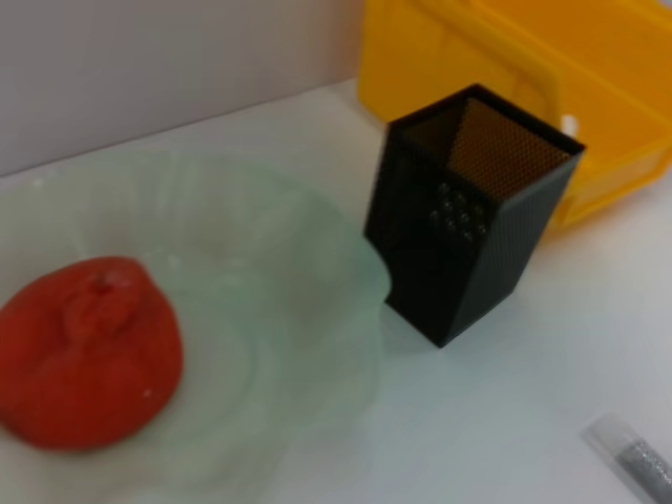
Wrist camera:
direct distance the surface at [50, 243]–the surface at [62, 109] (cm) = 11.7
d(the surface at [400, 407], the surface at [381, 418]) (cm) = 1.2
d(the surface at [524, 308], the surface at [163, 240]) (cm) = 22.2
